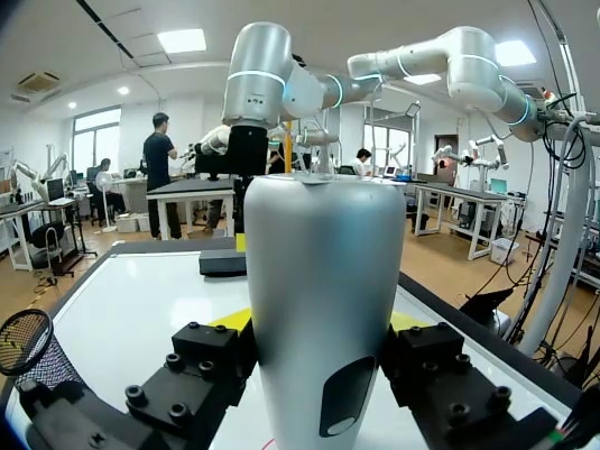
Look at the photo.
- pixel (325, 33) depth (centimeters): 223.5
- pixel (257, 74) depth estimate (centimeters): 30.6
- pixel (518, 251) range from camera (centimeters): 234.3
